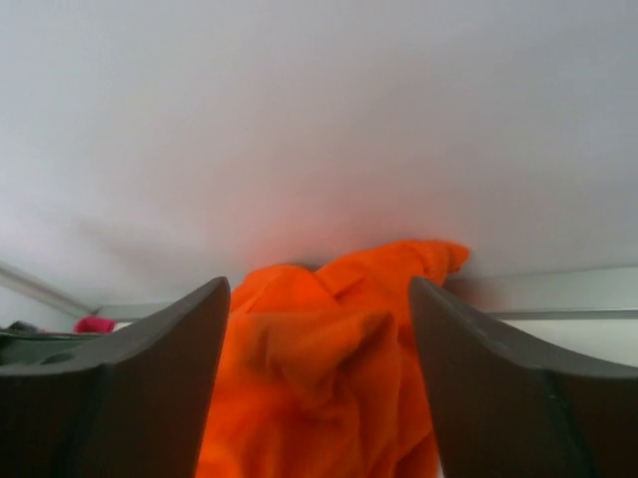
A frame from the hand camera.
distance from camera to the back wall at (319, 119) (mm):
153
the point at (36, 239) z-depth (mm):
417
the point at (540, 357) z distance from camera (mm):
73
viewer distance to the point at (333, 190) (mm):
189
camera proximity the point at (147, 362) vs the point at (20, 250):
point at (147, 362)
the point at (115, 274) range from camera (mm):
449
